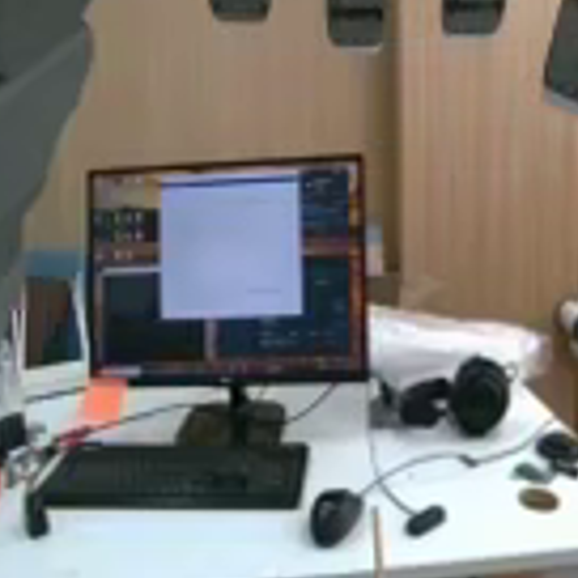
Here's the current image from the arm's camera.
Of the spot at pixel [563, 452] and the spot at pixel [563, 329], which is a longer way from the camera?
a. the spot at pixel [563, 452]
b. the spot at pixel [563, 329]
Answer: b.
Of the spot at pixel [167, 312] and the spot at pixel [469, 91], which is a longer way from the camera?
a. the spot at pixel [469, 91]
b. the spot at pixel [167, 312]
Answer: a.
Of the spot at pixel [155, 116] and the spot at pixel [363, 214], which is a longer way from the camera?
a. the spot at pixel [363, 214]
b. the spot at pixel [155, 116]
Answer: b.
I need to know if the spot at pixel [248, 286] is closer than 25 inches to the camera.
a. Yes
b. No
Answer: b.
